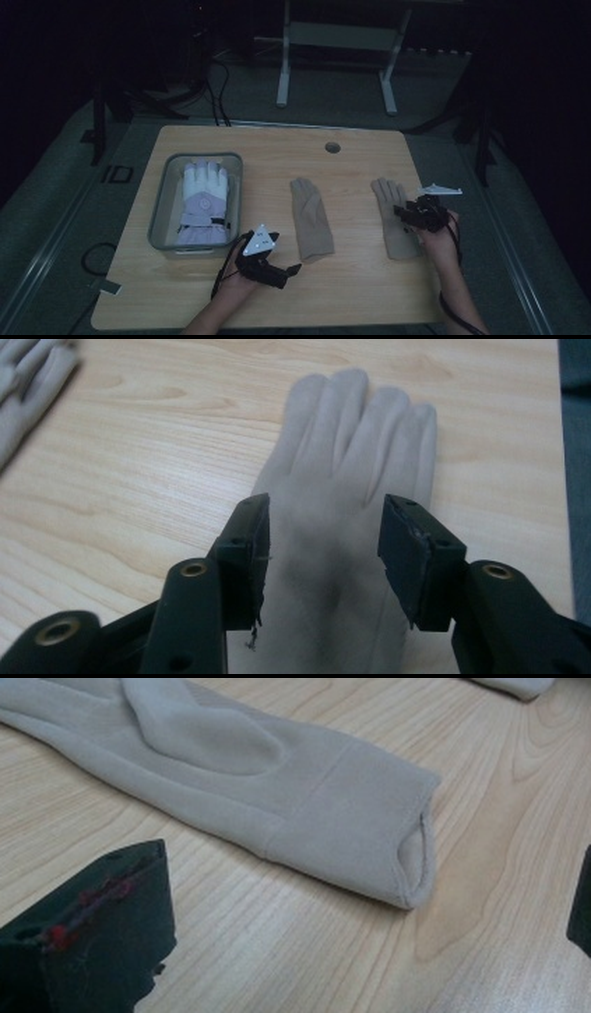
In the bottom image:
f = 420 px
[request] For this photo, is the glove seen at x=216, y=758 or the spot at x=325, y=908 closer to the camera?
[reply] The spot at x=325, y=908
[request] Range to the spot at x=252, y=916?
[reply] Around 5.8 inches
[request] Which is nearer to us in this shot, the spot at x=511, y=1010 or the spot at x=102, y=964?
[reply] The spot at x=102, y=964
